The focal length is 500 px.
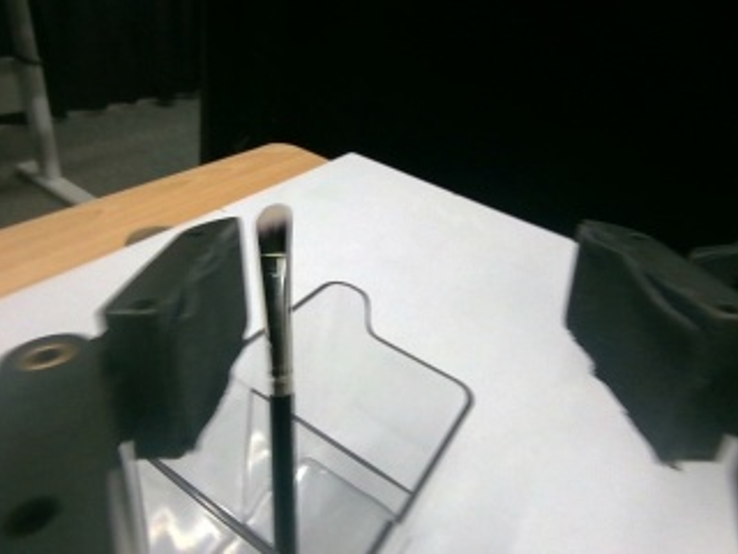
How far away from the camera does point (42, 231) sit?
36.8cm

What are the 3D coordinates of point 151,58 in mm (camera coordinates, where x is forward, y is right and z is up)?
(2335, -1016, 1018)

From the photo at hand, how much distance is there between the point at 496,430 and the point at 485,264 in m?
0.174

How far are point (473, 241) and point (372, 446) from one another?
0.262 meters

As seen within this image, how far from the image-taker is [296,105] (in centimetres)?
106.9

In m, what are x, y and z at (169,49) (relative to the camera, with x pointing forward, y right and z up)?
(2.386, -0.951, 1.085)

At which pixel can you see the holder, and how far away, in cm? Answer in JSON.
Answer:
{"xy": [400, 400], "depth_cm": 17.8}

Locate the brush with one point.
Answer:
[280,347]

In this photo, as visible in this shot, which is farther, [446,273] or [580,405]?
[446,273]

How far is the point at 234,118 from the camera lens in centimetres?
131.7

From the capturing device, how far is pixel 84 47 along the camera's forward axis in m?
2.073

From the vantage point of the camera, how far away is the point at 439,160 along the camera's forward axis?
87.2 cm

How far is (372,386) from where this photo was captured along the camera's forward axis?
0.182 m

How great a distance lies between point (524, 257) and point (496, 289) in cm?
6.6

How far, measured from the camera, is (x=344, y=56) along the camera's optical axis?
0.942 meters

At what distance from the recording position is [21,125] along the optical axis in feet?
6.570

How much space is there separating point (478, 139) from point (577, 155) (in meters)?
0.162

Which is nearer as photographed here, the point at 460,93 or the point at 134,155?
the point at 460,93

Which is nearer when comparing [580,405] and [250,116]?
[580,405]
